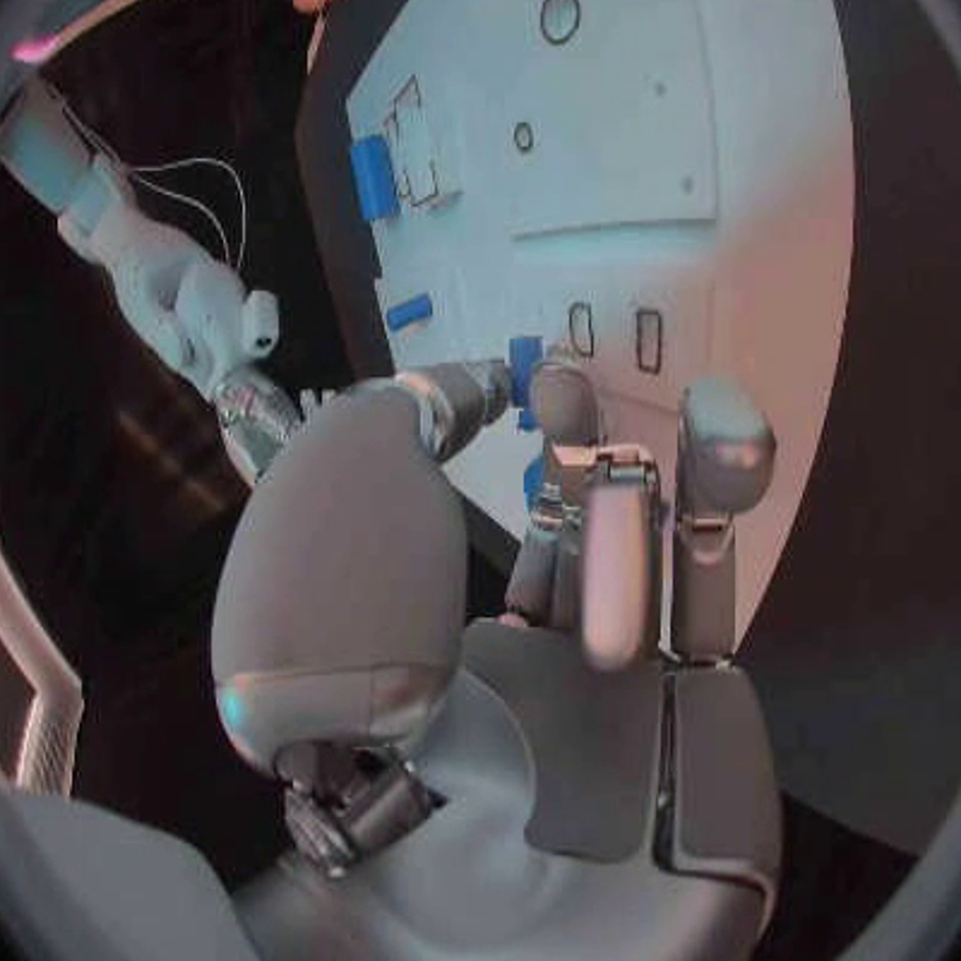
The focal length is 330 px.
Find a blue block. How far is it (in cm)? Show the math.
Position in the image: (371, 159)
Opposite edges: (366, 137), (382, 217)
Span in the image = √((382 - 366)² + (217 - 137)²) = 82 px
Physical span ≈ 6.1 cm
Depth = focal length · physical span / span in the image = 330 · 6.1 / 82 = 24.5 cm
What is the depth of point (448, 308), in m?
0.26
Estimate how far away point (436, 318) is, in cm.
27.8
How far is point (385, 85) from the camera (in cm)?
20.4
